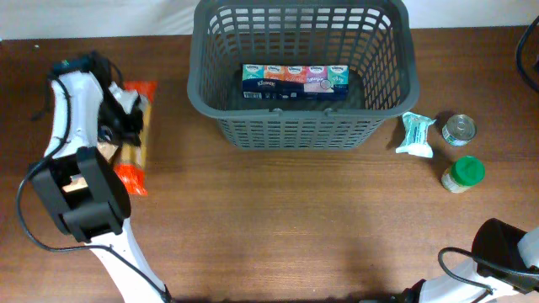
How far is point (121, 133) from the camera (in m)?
0.782
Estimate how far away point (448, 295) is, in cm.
60.3
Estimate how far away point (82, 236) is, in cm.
55.3
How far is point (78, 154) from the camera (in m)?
0.512
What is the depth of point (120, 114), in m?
0.760
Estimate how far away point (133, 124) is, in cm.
79.0
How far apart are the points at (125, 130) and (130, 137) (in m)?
0.021
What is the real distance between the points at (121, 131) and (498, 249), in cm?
67.9
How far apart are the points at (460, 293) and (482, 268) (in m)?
0.095
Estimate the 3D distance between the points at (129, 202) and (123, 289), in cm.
15.2
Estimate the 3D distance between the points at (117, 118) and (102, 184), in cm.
26.8
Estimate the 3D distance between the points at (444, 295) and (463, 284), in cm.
6.0
